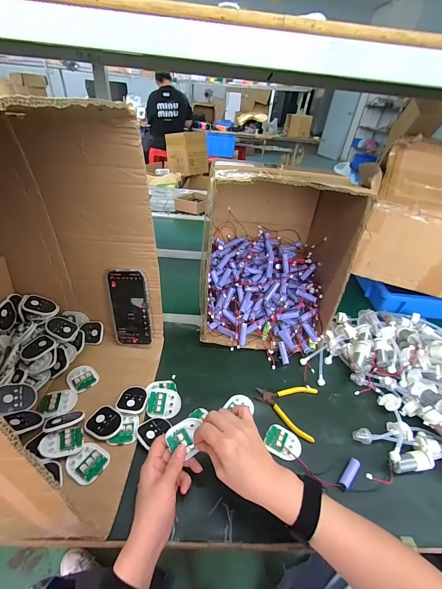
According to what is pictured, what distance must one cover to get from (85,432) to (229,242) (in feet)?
1.751

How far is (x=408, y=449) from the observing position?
463mm

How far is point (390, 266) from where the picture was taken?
68.3cm

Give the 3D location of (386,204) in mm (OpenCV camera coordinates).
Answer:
(368, -198, 626)

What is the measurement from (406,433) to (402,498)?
97 mm

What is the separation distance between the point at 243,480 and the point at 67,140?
1.680 feet

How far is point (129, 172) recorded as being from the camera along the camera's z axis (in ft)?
1.363

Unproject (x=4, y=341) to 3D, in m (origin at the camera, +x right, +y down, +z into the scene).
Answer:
(-0.402, 0.088, 0.491)

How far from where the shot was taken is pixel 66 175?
0.431 metres

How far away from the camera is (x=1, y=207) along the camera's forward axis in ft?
1.512

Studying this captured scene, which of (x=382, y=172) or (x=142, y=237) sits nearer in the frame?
(x=142, y=237)

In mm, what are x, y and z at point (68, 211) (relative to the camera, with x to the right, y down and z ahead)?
(-265, -142, 468)

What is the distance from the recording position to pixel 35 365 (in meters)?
0.488

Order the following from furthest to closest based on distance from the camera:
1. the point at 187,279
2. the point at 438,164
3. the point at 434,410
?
the point at 187,279
the point at 438,164
the point at 434,410

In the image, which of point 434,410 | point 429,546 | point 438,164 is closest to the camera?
point 429,546

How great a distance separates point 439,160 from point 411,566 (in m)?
0.728

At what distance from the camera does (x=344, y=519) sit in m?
0.300

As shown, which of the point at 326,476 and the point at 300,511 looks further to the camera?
the point at 326,476

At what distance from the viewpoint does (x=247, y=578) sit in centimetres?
80.3

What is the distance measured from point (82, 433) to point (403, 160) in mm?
844

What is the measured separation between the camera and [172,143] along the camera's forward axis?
2.181 metres

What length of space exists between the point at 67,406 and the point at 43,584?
0.341 metres

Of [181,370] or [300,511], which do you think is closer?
[300,511]
